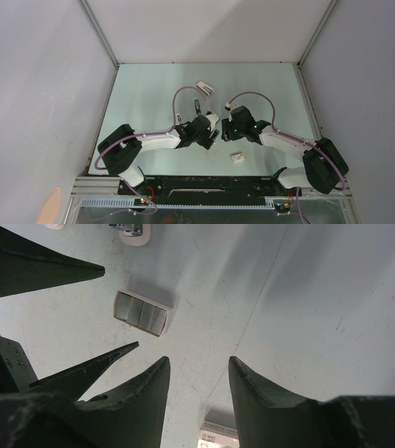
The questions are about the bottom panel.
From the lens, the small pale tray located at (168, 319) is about 0.195 meters away.
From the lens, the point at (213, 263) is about 0.175 meters away.
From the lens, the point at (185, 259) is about 0.181 meters away.
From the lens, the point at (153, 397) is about 0.097 meters away.
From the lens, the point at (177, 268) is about 0.185 meters away.
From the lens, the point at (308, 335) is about 0.169 meters away.
